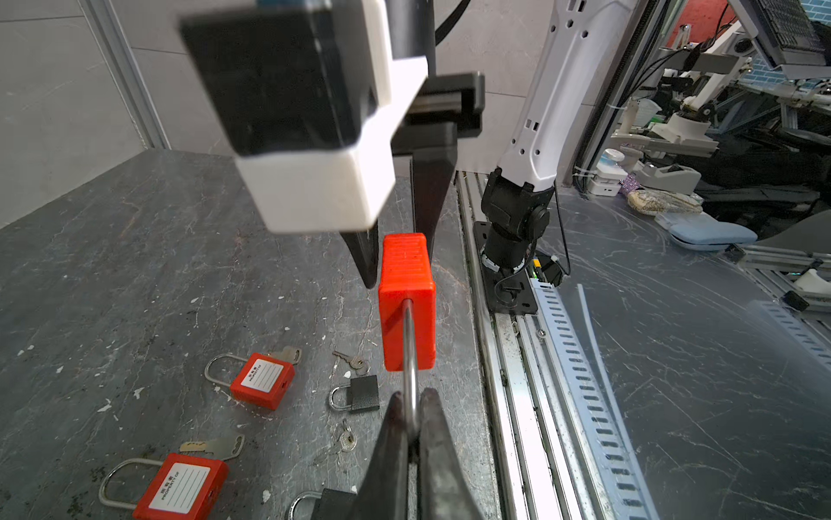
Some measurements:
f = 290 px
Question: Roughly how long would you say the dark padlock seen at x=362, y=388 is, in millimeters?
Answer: 53 millimeters

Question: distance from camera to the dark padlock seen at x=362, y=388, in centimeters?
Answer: 30.3 centimeters

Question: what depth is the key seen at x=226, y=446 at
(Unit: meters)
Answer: 0.262 meters

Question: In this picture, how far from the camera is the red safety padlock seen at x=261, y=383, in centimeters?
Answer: 28.8 centimeters

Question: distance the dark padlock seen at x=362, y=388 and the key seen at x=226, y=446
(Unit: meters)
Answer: 0.125 meters

